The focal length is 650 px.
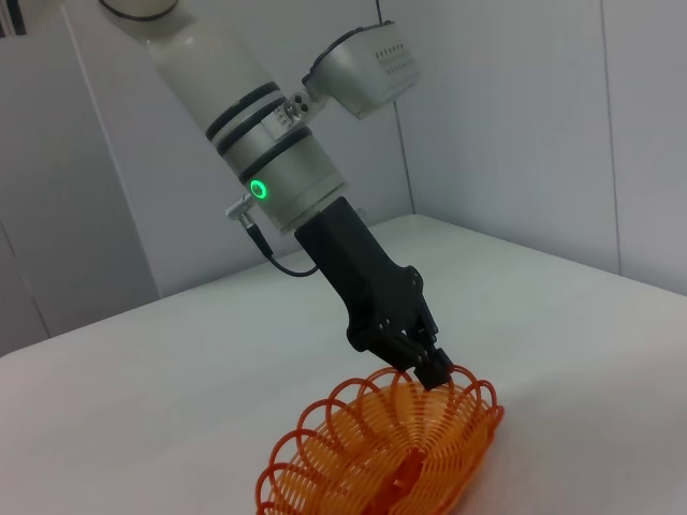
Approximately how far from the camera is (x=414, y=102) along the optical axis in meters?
0.90

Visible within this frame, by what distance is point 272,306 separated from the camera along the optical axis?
2.490 ft

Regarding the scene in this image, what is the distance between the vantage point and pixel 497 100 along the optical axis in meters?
0.74

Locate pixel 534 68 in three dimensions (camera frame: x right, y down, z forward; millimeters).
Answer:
(189, -197, 673)

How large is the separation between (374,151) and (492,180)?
0.22 metres

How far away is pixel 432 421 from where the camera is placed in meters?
0.44

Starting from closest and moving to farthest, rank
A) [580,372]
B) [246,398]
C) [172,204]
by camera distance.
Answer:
[580,372], [246,398], [172,204]

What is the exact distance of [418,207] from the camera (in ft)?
3.28

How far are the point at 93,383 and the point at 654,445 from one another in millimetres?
519

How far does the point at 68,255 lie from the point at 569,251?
88.6 centimetres

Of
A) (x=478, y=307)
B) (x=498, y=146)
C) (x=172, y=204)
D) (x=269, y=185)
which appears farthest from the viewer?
(x=172, y=204)

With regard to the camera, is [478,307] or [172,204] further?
[172,204]

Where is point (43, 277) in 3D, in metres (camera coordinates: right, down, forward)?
(-0.555, 0.033, 1.186)

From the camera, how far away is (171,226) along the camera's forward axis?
2.862 feet

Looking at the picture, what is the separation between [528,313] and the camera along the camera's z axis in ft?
1.99

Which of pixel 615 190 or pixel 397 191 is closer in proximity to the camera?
pixel 615 190

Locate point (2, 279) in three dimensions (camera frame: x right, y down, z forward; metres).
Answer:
(-0.616, 0.036, 1.163)

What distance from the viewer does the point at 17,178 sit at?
3.692 ft

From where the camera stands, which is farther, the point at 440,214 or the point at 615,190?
the point at 440,214

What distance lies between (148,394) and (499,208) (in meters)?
0.47

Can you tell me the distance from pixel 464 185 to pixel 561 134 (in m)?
0.21

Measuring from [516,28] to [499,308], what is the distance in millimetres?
290

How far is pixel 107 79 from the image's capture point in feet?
2.61
